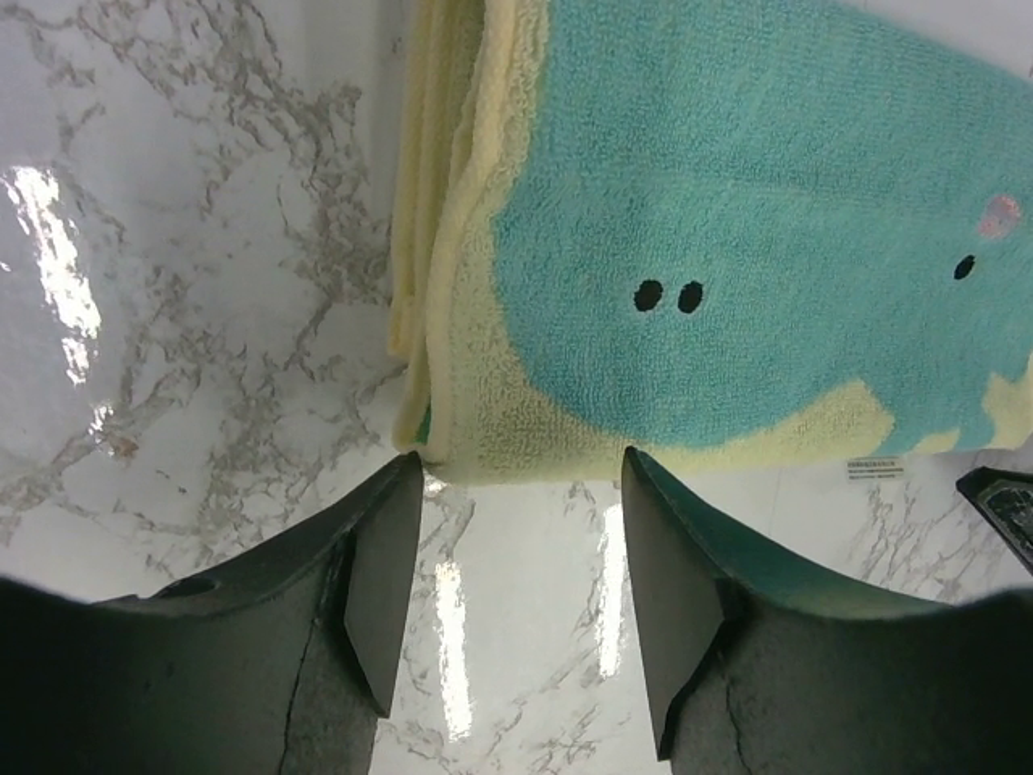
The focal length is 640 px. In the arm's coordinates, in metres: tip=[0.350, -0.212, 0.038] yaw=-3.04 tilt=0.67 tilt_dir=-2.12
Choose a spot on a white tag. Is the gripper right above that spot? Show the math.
White tag: pixel (869, 472)
Spot straight below the gripper: (517, 467)
Error right in the image ≈ 0.177 m
Error up in the image ≈ -0.057 m
Image right, in the arm's axes = (cos(yaw), sin(yaw)) = (cos(-3.04), sin(-3.04)) = (-0.995, -0.101)
Image up, in the arm's axes = (-sin(yaw), cos(yaw)) = (0.101, -0.995)
Move = error right × image right + error up × image up = 0.177 × (-0.995, -0.101) + (-0.057) × (0.101, -0.995) = (-0.182, 0.039) m
Target = tip + move = (0.350, -0.212) + (-0.182, 0.039) = (0.168, -0.173) m
Distance to move = √((-0.182)² + 0.039²) = 0.186 m
Lined up (within 0.02 m)? 0.186 ≥ 0.02, so no
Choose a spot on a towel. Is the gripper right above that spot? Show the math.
Towel: pixel (707, 233)
Spot straight below the gripper: (517, 467)
Error right in the image ≈ 0.054 m
Error up in the image ≈ 0.051 m
Image right, in the arm's axes = (cos(yaw), sin(yaw)) = (cos(-3.04), sin(-3.04)) = (-0.995, -0.101)
Image up, in the arm's axes = (-sin(yaw), cos(yaw)) = (0.101, -0.995)
Move = error right × image right + error up × image up = 0.054 × (-0.995, -0.101) + 0.051 × (0.101, -0.995) = (-0.049, -0.056) m
Target = tip + move = (0.350, -0.212) + (-0.049, -0.056) = (0.301, -0.268) m
Distance to move = √((-0.049)² + (-0.056)²) = 0.074 m
Lined up (within 0.02 m)? 0.074 ≥ 0.02, so no
